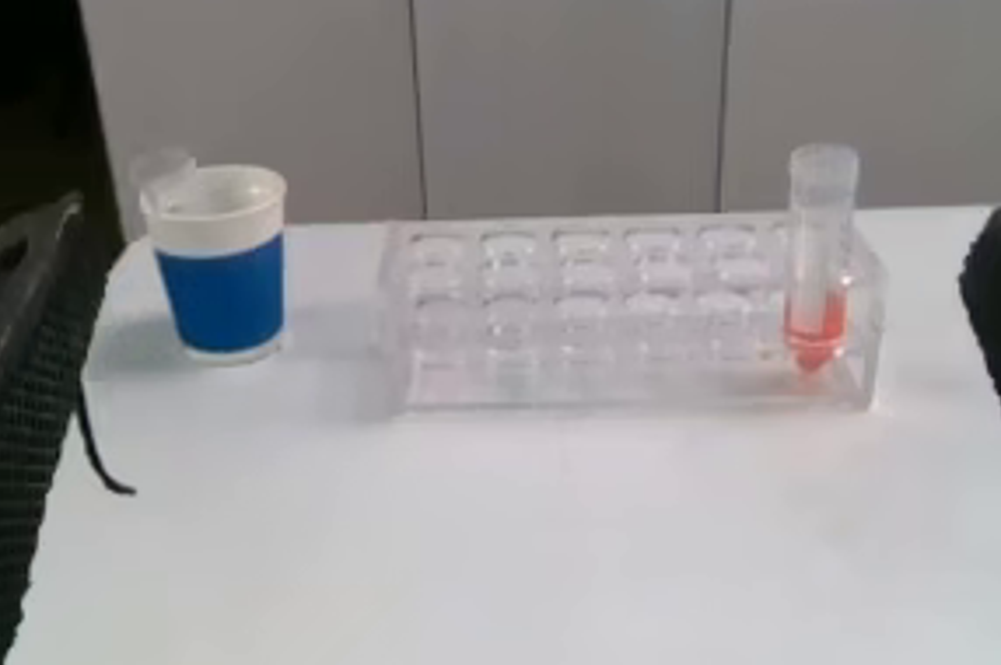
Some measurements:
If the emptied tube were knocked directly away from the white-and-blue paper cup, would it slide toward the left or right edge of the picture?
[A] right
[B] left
[A] right

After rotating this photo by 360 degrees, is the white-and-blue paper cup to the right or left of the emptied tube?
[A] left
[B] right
[A] left

